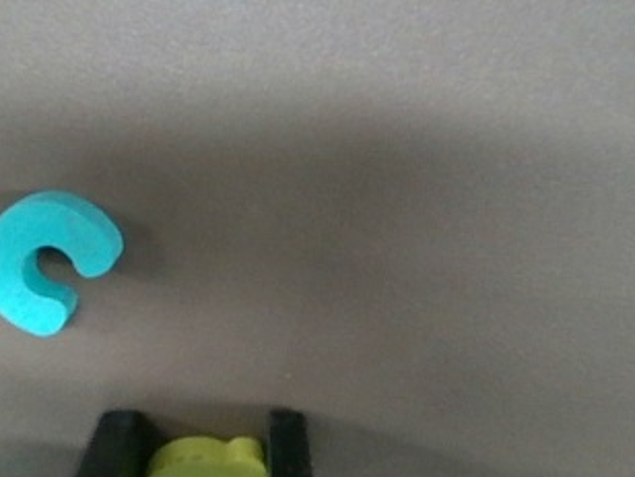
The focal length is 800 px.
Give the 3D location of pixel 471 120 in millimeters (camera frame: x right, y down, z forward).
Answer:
(28, -22, 148)

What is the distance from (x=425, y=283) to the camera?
0.513 feet

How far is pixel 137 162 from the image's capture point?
0.14 meters

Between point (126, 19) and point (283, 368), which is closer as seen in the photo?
point (126, 19)

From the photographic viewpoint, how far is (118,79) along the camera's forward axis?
0.457ft

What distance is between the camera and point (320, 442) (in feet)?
0.54

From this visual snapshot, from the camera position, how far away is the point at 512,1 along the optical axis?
0.469 ft

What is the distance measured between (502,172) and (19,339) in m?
0.10

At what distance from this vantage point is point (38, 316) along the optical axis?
0.14 meters

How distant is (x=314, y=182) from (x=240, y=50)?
2.8 cm

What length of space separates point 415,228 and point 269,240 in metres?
0.03

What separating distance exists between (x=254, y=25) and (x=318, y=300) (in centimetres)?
5.3

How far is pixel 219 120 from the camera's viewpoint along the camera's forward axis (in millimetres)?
144

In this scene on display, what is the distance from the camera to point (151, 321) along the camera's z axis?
0.15m

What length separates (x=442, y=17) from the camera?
0.467ft

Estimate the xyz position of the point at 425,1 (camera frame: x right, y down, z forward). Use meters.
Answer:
(0.019, -0.042, 0.141)

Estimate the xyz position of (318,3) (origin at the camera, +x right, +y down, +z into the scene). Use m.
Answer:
(0.000, -0.042, 0.139)

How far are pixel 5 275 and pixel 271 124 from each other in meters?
0.06

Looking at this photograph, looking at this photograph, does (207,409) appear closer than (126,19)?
No
